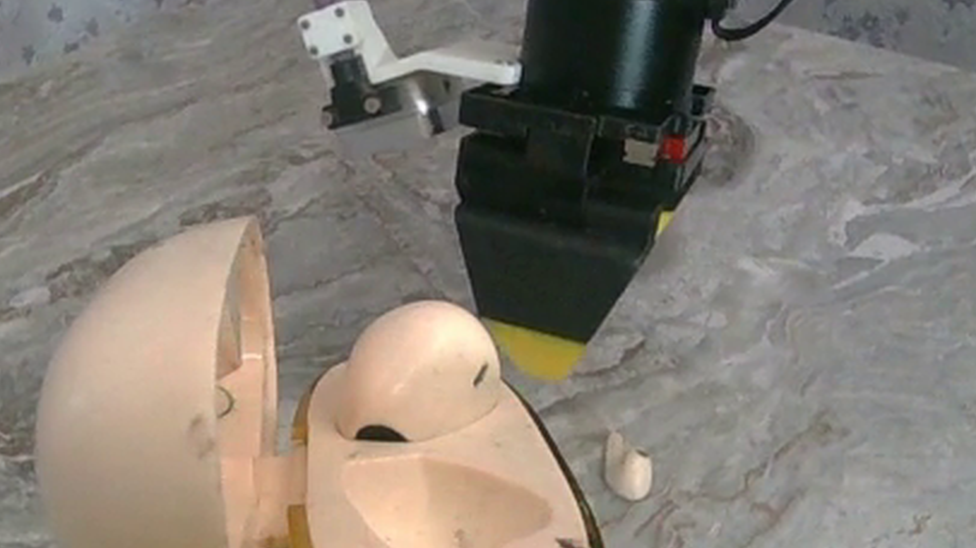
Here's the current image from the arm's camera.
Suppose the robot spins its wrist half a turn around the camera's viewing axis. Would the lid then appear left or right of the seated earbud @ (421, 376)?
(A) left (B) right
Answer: (B) right
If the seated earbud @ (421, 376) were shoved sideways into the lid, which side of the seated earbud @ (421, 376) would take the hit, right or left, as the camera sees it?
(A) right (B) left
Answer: (B) left
